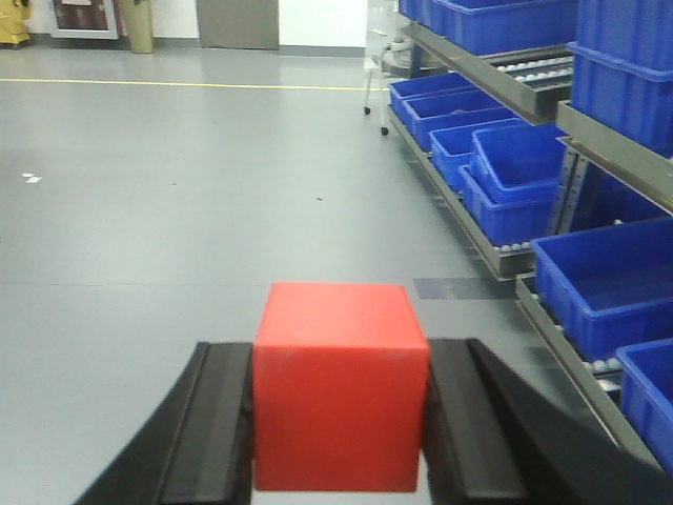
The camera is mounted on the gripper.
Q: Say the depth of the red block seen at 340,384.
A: 0.10 m.
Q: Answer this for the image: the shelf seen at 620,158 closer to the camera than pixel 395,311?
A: No.
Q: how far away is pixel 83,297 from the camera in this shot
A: 1.72 m.
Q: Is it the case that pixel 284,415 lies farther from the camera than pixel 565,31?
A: No.
